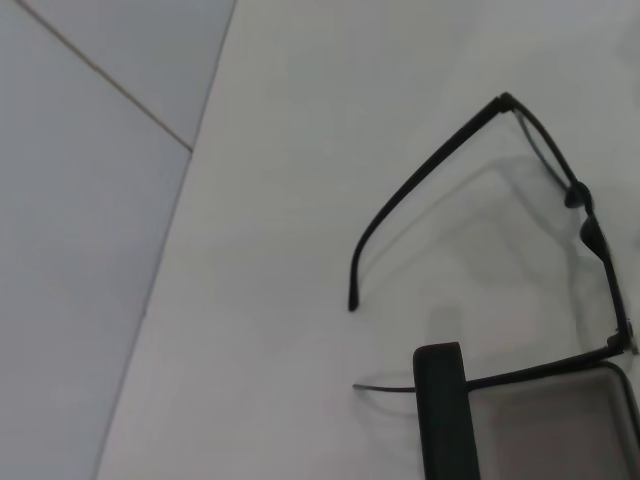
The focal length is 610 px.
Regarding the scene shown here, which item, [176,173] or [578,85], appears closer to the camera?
[578,85]

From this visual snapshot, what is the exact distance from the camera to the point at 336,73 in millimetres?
460

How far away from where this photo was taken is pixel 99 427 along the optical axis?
39.8 cm

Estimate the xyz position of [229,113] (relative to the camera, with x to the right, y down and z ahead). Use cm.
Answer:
(-6.9, -10.7, 50.4)

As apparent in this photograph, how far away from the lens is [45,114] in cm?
37.1

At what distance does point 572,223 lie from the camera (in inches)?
12.46

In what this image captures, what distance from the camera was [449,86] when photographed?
0.400 metres

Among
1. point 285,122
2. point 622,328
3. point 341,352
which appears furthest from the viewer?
point 285,122

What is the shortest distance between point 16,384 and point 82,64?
20.2 centimetres

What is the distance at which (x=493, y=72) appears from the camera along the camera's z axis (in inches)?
15.20

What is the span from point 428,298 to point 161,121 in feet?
0.807

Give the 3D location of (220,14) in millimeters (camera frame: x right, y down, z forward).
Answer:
(-79, -195, 523)

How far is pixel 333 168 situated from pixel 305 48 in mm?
129

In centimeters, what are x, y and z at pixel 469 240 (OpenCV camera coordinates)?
(8.7, -0.1, 34.1)

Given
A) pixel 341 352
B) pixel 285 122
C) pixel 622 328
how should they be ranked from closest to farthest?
pixel 622 328 < pixel 341 352 < pixel 285 122

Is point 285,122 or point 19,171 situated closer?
point 19,171

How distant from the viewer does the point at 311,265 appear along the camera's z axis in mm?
391

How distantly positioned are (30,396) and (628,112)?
1.209 ft

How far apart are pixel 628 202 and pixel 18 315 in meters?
0.333

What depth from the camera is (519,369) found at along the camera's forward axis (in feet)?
0.967

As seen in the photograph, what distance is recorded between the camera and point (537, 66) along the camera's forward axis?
0.371m

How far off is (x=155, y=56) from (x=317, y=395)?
0.907 ft

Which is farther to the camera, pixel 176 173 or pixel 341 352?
pixel 176 173
